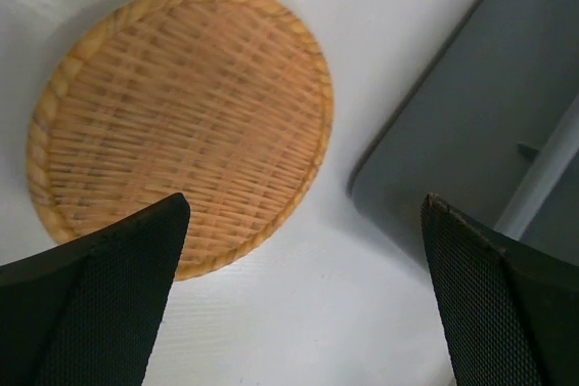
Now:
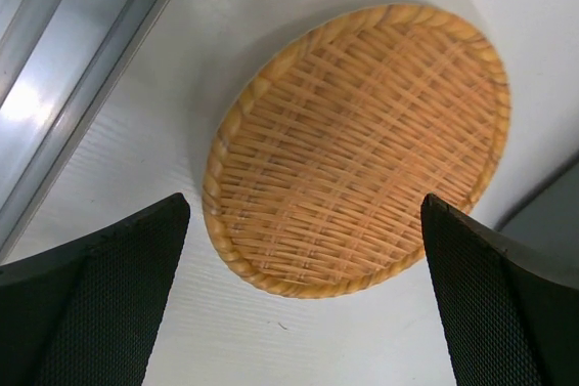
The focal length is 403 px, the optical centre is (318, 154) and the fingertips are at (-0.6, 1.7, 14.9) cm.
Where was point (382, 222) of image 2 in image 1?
[236, 196]
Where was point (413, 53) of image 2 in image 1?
[228, 29]
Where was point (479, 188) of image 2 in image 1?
[320, 151]
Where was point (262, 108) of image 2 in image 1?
[80, 89]
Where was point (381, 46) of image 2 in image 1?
[194, 23]
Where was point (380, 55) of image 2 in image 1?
[195, 32]
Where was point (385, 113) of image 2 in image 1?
[215, 89]
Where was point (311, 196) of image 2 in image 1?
[156, 177]
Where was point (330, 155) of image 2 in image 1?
[168, 134]
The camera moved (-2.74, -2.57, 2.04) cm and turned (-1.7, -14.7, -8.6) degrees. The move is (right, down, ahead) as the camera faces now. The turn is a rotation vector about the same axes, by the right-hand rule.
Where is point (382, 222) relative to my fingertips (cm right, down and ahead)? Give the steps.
Match in image 1: (236, 196)
Lens distortion: small
Corrected for the turn = (236, 196) rotated by (1.7, 14.7, 8.6) degrees = (336, 178)
Parallax in x = 336 - 382 = -46 px
Pixels from centre = 336 - 318 = 18 px
Depth = (focal length × move right - pixels from centre × move ahead) / parallax = (403 × (-2.74) - 18 × 2.04) / (-46) = (-1104.22 - 36.72) / (-46) = -1140.94 / (-46) = 24.8 cm
Right of the camera = (x - centre x) × depth / focal length = (382 - 318) × 24.8 / 403 = 3.9 cm
Down from the camera = (y - centre y) × depth / focal length = (222 - 154) × 24.8 / 403 = 4.2 cm
Offset = (right, down, depth) - fingertips = (3.9, 4.2, 24.8) - (-0.6, 1.7, 14.9) = (4.5, 2.5, 9.9) cm
Between the fingers? no
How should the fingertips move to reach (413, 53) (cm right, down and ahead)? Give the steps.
Match in image 1: (228, 29)
Lens distortion: small
Corrected for the turn = (228, 29) rotated by (1.7, 14.7, 8.6) degrees = (352, 14)
Parallax in x = 352 - 413 = -61 px
Pixels from centre = 352 - 318 = 34 px
Depth = (focal length × move right - pixels from centre × move ahead) / parallax = (403 × (-2.74) - 34 × 2.04) / (-61) = (-1104.22 - 69.36) / (-61) = -1173.58 / (-61) = 19.2 cm
Right of the camera = (x - centre x) × depth / focal length = (413 - 318) × 19.2 / 403 = 4.5 cm
Down from the camera = (y - centre y) × depth / focal length = (53 - 154) × 19.2 / 403 = -4.8 cm
Offset = (right, down, depth) - fingertips = (4.5, -4.8, 19.2) - (-0.6, 1.7, 14.9) = (5.1, -6.5, 4.3) cm
Between the fingers? no
